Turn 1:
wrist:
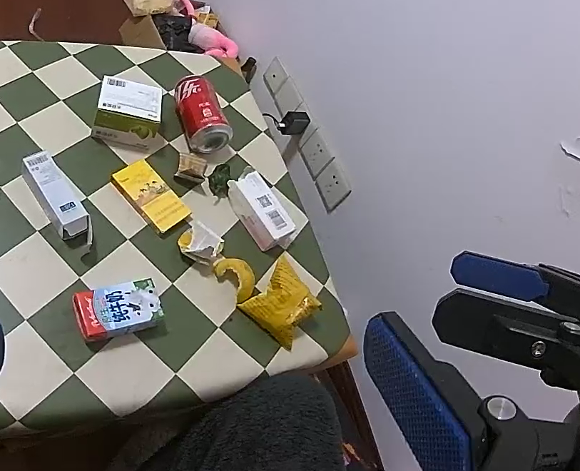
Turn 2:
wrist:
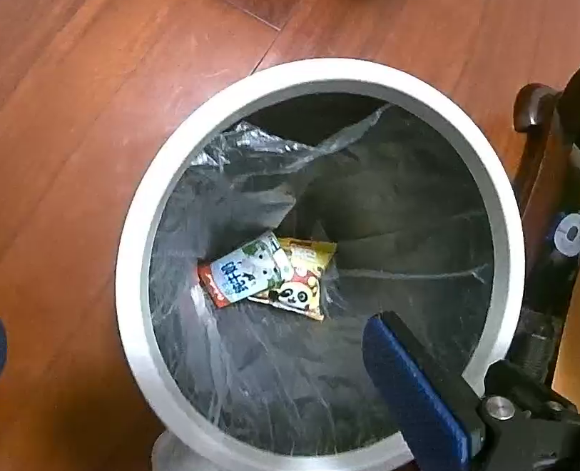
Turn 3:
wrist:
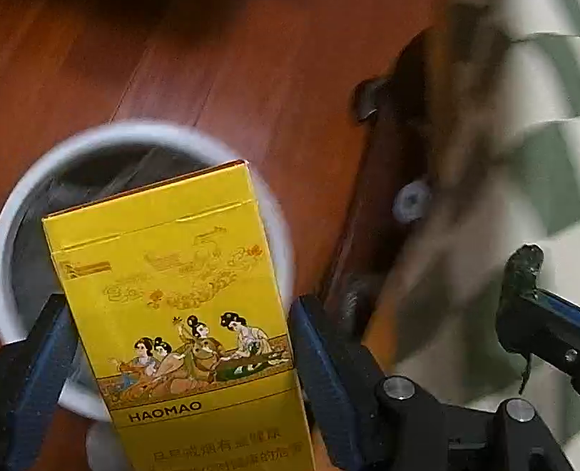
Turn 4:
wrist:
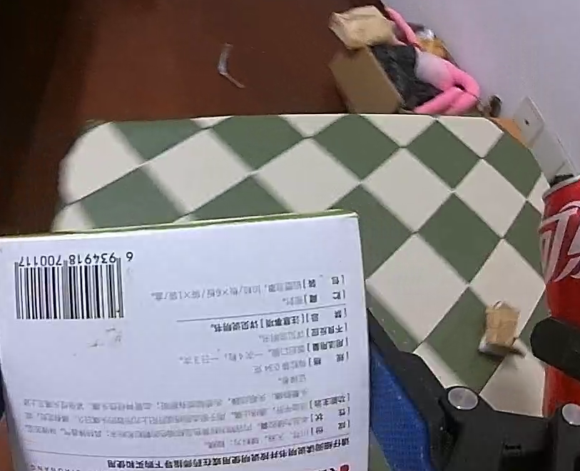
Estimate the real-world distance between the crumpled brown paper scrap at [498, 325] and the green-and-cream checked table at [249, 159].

Around 0.291 m

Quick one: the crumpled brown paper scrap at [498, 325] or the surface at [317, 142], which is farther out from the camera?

The surface at [317, 142]

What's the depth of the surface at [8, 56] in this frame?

Around 1.053 m

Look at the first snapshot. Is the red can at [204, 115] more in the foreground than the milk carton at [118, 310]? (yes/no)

No

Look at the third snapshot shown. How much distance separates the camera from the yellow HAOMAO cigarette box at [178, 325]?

Around 0.106 m

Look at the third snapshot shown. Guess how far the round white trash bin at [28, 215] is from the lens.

Around 0.314 m

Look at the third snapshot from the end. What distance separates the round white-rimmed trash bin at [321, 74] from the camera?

Around 0.227 m

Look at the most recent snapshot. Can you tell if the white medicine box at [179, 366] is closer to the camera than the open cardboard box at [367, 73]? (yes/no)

Yes

